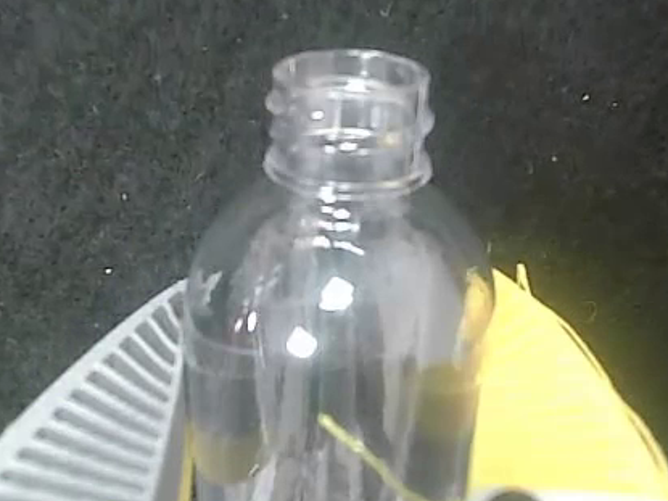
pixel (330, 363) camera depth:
3.6 in
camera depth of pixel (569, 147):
5.3 in
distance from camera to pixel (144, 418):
3.8 in
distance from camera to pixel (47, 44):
5.1 in
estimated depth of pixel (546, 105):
5.3 in
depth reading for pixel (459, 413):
3.8 in
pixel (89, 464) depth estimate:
3.5 in
